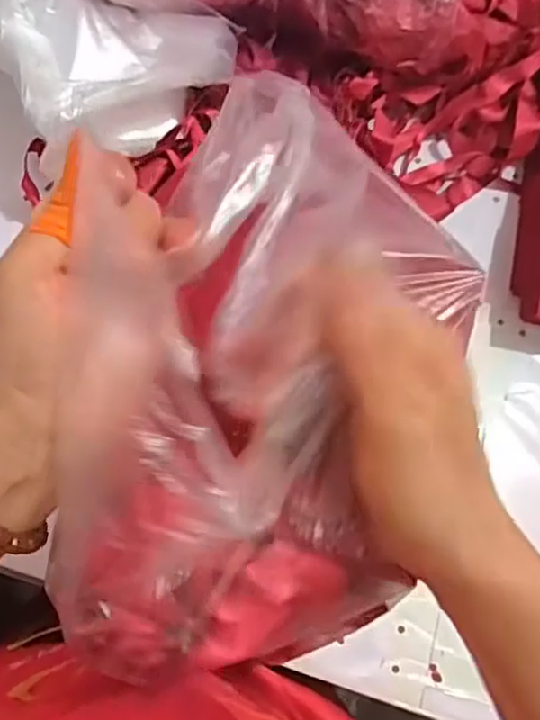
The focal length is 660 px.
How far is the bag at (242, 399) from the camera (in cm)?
23.4
